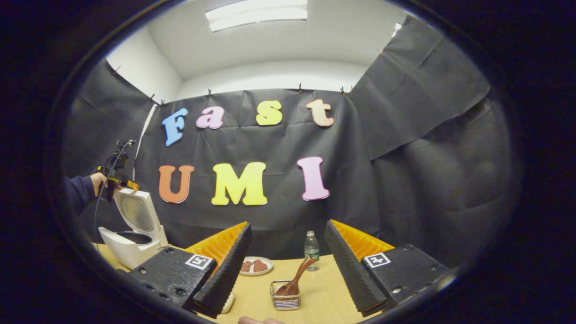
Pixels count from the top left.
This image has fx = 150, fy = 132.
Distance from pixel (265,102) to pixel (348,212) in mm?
1082
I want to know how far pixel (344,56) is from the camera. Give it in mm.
1658
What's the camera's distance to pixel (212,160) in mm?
921
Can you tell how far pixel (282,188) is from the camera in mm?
877
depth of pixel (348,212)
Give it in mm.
824
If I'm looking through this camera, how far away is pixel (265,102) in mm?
1107
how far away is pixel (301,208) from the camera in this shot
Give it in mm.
827
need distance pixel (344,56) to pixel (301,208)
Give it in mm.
2460
